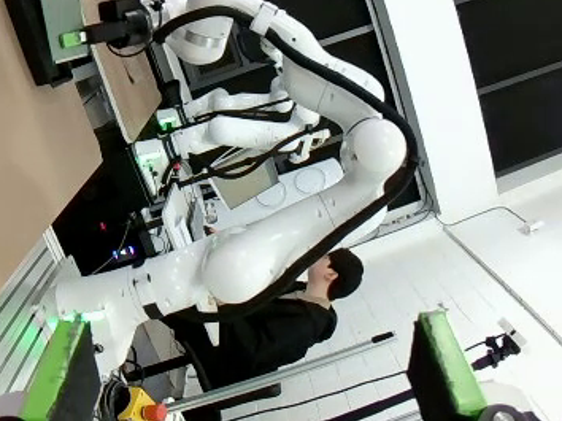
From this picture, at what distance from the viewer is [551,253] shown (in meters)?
4.266

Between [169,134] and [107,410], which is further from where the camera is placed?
[169,134]

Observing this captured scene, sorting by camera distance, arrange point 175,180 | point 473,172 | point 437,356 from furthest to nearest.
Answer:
1. point 473,172
2. point 175,180
3. point 437,356

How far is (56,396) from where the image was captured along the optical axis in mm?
120

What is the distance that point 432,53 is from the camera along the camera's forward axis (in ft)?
15.711

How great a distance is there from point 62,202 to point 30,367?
0.276m

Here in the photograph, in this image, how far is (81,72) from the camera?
6.222 feet

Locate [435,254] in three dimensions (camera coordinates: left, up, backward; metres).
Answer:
(-1.365, -0.403, -4.959)

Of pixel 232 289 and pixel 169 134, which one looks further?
pixel 169 134

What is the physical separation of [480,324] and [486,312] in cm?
14.7

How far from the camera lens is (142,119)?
233.7cm

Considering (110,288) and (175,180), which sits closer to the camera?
(110,288)

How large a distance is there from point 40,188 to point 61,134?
189mm

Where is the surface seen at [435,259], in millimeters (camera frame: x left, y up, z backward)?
(-1347, -439, -4892)

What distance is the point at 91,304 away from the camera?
39.10 inches

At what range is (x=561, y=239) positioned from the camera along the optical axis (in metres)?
4.368

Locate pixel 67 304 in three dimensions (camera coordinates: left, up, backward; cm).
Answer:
(38.4, -17.4, -98.7)

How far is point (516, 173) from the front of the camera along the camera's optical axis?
5.453 meters

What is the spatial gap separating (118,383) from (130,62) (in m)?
1.765

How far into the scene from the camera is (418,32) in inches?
185.41

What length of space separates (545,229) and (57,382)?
5.043m

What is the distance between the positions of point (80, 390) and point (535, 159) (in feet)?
19.773

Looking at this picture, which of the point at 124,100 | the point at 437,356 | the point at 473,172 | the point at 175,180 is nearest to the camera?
the point at 437,356
